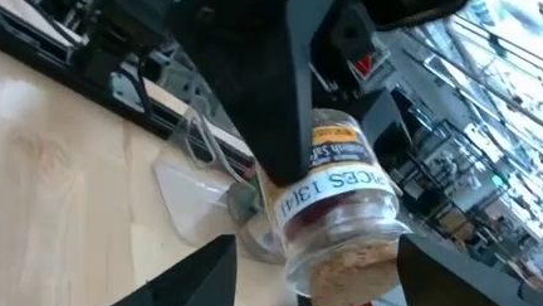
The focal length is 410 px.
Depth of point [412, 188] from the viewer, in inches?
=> About 215.1 in from the camera.
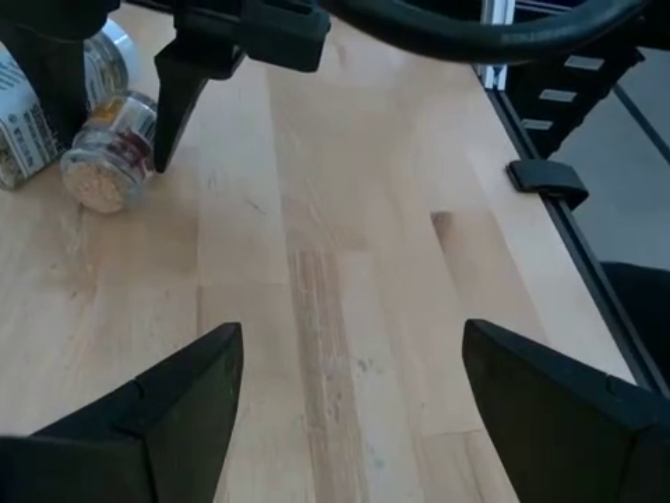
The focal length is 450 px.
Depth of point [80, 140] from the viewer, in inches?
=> About 8.3 in from the camera.
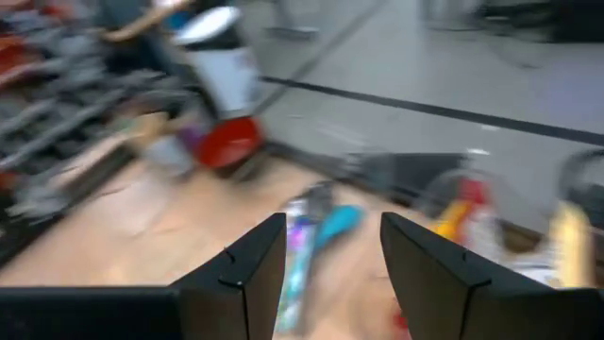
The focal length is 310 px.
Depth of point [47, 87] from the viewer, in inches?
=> About 68.1 in from the camera.
